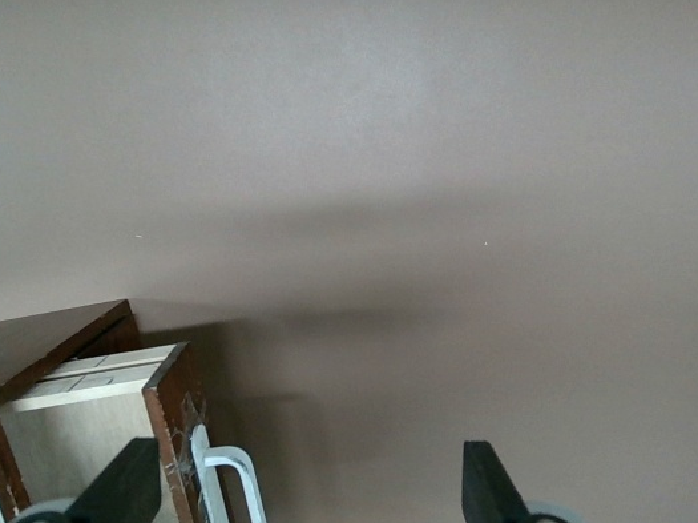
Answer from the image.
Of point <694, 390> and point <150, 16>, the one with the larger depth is point <694, 390>.
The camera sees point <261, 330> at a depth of 51.4 centimetres.
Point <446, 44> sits 44.8 centimetres from the camera.
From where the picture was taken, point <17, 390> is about 33.9 centimetres away.
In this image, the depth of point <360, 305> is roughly 50.7 centimetres.
